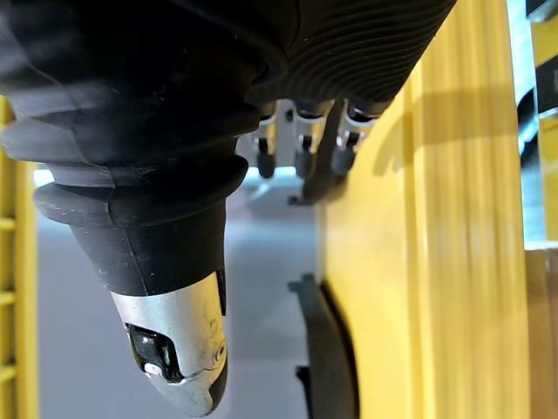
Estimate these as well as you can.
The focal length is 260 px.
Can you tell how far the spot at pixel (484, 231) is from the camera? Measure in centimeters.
15.9 cm.
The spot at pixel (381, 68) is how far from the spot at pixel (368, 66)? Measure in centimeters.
0.5 cm.
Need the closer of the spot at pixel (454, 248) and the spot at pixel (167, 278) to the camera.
The spot at pixel (167, 278).
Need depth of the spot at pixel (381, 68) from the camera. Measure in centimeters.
8.5 cm.
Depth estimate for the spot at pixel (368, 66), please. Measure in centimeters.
8.4 cm.
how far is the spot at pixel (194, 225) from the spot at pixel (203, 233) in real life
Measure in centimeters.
0.5 cm.
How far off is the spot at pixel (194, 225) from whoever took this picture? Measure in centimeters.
6.8 cm.
